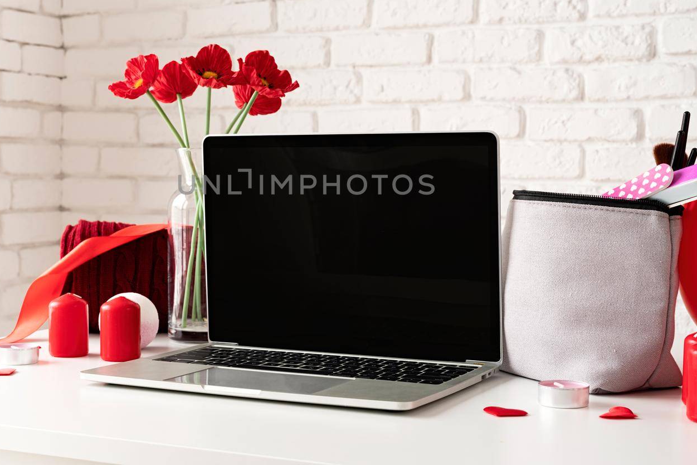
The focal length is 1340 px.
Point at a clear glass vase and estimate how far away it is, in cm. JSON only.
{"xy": [188, 253], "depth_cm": 144.6}
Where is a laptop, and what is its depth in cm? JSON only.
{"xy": [342, 271], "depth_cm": 132.2}
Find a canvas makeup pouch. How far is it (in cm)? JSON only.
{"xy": [591, 290], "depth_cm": 120.1}
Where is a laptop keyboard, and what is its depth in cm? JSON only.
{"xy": [322, 365], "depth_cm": 127.2}
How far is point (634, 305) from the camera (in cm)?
118.9
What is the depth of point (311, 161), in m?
1.34
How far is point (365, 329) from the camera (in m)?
1.31
